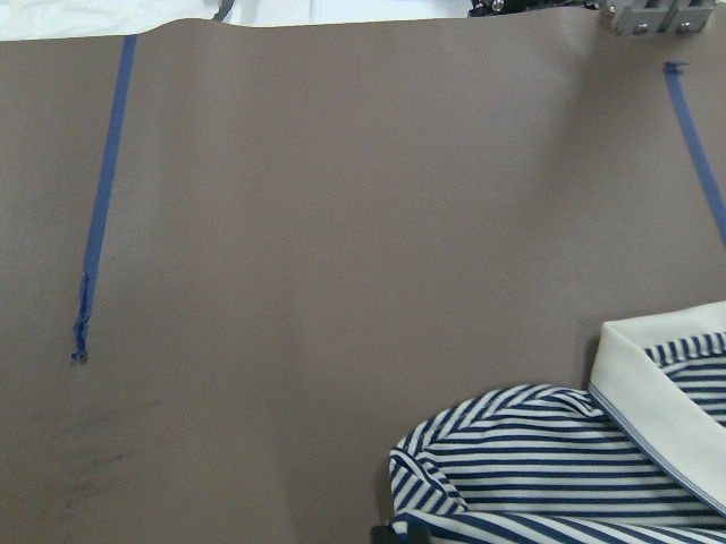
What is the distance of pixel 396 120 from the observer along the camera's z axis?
0.369m

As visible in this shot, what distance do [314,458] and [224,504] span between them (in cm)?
5.2

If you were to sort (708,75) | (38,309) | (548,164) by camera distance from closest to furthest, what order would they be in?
(38,309)
(548,164)
(708,75)

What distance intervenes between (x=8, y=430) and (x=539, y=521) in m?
0.280

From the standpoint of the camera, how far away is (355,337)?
307 millimetres

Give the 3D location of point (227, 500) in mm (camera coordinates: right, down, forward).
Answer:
(-71, 117, 273)

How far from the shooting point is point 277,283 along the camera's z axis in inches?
12.66

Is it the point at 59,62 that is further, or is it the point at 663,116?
the point at 59,62

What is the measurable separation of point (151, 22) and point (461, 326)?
481mm

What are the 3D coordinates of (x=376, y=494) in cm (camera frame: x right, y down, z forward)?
(0.6, 11.3, 27.1)

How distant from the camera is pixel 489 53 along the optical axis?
0.391 metres

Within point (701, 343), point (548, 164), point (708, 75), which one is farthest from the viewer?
point (708, 75)

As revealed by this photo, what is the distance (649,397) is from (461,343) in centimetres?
10.2

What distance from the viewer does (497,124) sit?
0.365 m

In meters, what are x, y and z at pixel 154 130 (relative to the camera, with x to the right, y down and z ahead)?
(-0.146, -0.101, 0.369)

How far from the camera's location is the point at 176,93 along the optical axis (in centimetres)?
38.1

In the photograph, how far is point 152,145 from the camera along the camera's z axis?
1.194ft

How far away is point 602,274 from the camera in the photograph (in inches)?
12.50

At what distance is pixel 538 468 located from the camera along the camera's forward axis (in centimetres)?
27.2

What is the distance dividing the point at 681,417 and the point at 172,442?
0.894 feet

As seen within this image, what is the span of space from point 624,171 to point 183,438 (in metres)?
0.316

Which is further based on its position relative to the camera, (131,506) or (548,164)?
(548,164)

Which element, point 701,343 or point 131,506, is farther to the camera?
point 701,343
